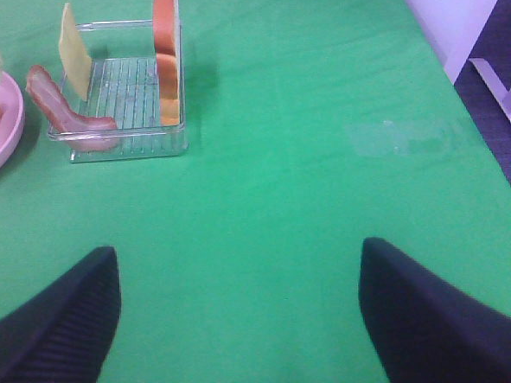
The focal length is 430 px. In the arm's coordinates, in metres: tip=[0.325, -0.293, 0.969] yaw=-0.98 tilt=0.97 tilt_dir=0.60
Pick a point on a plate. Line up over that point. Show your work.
Plate: at (6, 132)
Spot straight below the gripper: below the picture
Gap right in the picture ≈ -0.241 m
Gap up in the picture ≈ 0.251 m
Picture right, in the arm's axes = (cos(yaw), sin(yaw)) = (cos(-0.98), sin(-0.98)) = (0.557, -0.830)
Picture up, in the arm's axes = (-sin(yaw), cos(yaw)) = (0.830, 0.557)
Move = gap right × picture right + gap up × picture up = -0.241 × (0.557, -0.830) + 0.251 × (0.830, 0.557) = (0.074, 0.340) m
Goal = tip + move = (0.325, -0.293) + (0.074, 0.340) = (0.399, 0.047) m
Length of the move = √(0.074² + 0.340²) = 0.348 m
Lined up before moving (within 0.02 m)? 0.348 ≥ 0.02, so no
